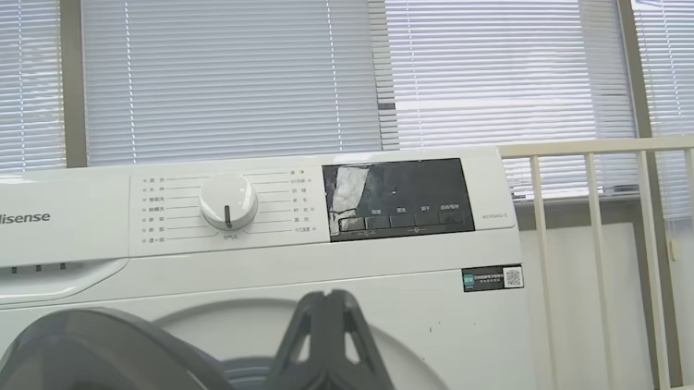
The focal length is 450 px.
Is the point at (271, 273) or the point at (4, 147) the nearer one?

point at (271, 273)

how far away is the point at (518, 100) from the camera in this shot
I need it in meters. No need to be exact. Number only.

1.6

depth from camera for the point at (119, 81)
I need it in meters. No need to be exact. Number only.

1.3

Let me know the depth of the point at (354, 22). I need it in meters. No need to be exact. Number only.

1.5

